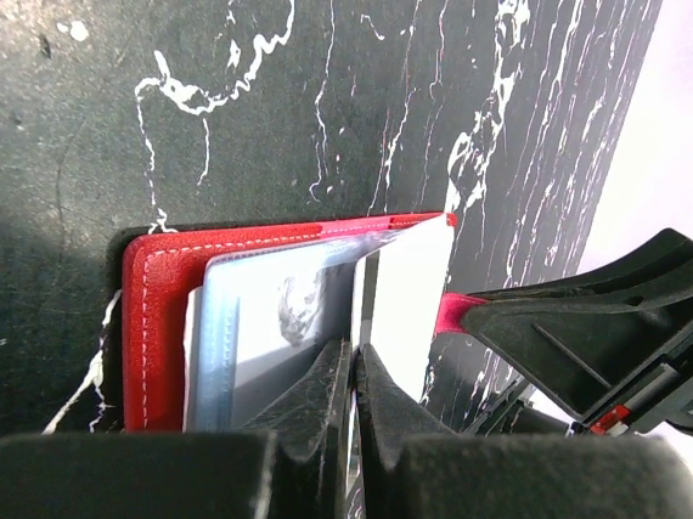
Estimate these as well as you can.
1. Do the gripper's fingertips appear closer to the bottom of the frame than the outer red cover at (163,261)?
yes
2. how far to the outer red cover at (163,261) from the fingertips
7.0 cm
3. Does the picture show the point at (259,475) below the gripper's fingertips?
yes
